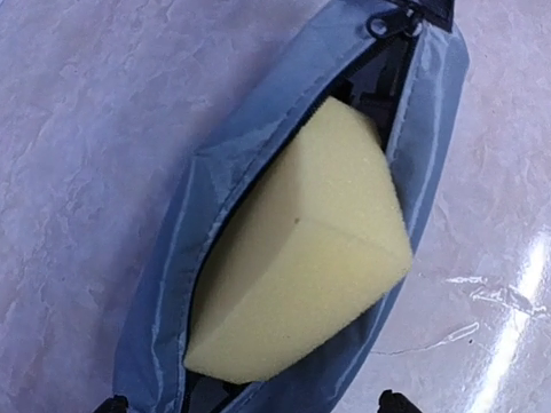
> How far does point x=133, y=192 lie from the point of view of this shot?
0.257 m
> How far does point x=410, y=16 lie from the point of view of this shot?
0.112 m
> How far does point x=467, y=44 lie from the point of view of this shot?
0.254 m
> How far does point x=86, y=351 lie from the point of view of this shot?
0.229 m
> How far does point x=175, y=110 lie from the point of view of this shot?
0.272 m
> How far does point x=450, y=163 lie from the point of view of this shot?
0.231 m
